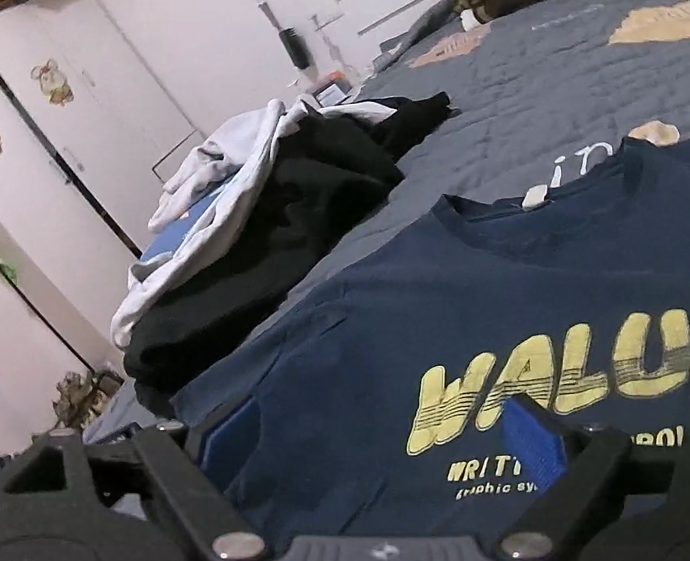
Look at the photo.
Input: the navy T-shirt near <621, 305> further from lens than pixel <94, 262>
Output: No.
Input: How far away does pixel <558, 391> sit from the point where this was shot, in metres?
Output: 0.255 m.
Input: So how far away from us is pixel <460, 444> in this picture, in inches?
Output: 10.6 in.
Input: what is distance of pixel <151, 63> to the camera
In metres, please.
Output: 2.238 m.
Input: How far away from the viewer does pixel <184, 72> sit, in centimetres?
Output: 221.4 cm.
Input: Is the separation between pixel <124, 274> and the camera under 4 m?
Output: Yes.
